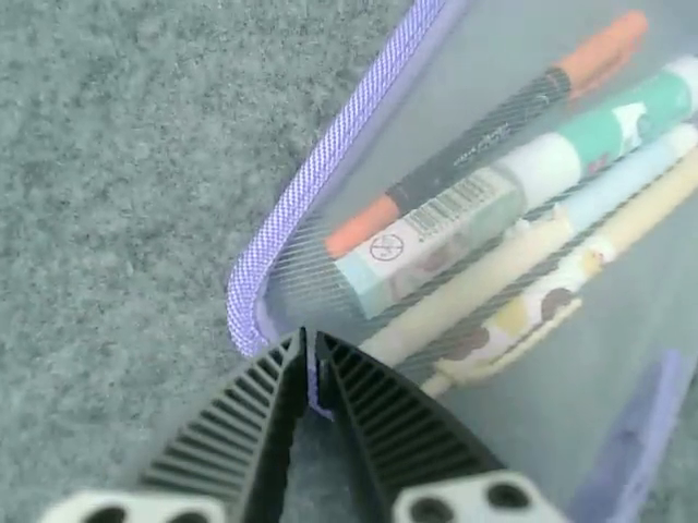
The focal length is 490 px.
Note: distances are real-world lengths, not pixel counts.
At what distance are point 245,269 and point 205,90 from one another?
0.232ft

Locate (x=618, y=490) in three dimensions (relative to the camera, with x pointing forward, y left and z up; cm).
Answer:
(14.3, -7.9, -6.6)

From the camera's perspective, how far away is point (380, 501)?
7.6 cm

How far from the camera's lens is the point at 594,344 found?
0.508 ft

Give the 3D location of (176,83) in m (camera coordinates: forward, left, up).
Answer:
(0.177, 0.061, 0.064)

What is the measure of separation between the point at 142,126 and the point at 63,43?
0.04 m

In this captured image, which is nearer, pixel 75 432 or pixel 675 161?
pixel 75 432

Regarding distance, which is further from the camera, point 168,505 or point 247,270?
point 247,270

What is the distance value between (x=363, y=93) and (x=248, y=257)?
71 mm

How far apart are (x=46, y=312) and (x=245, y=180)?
0.07 metres

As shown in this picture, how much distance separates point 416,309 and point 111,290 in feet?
0.31

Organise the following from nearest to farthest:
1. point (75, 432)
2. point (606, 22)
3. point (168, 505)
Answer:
point (168, 505), point (75, 432), point (606, 22)

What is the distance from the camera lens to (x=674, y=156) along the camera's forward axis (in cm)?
17.1

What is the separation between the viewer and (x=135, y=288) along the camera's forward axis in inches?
6.10

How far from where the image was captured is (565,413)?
15.0 centimetres

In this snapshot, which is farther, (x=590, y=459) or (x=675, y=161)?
(x=675, y=161)

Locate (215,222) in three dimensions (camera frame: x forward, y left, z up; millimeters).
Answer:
(164, 44, 13)

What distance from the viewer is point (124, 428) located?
0.14m

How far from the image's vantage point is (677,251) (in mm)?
164

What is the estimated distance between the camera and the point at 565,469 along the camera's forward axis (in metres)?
0.15

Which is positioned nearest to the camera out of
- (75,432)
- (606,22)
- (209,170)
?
(75,432)

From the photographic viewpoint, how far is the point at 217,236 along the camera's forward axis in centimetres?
16.2

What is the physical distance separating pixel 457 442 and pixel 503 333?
0.07 m
